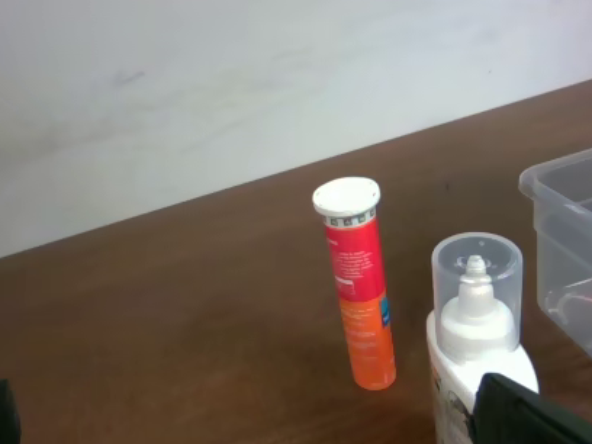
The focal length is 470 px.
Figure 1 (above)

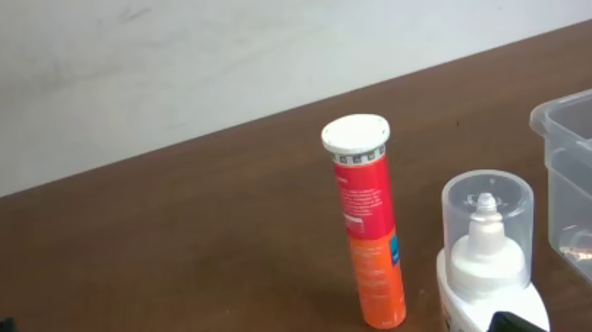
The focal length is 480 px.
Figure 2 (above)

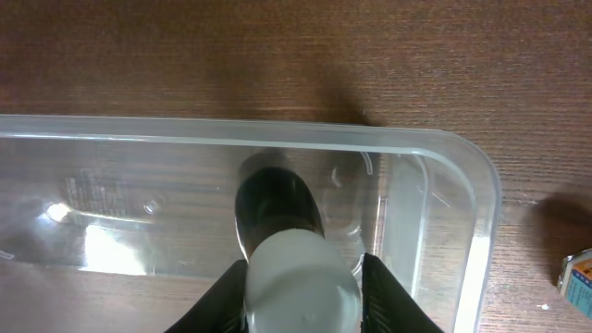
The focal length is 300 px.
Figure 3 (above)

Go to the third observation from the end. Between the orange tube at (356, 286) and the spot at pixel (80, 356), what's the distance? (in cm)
26.7 cm

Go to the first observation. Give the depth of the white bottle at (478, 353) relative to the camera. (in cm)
18.8 cm

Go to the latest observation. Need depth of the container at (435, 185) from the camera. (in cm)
18.2 cm

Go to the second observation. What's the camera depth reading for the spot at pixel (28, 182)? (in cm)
59.6 cm

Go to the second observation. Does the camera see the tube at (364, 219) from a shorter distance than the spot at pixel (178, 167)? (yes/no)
Yes

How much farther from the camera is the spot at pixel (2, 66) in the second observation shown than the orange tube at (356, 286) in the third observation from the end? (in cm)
27.0 cm

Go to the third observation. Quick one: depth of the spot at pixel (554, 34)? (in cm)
15.6 cm

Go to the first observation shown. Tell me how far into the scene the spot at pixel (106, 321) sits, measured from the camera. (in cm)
42.6 cm

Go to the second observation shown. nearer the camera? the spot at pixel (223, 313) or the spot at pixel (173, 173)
The spot at pixel (223, 313)

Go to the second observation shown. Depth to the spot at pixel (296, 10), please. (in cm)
58.6 cm

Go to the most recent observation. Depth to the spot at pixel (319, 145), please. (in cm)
18.2 cm

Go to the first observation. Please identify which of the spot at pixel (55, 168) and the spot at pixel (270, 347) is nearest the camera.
The spot at pixel (270, 347)

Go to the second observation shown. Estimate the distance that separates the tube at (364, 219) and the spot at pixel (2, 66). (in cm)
48.9 cm

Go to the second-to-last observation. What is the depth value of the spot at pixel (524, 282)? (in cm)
18.9 cm

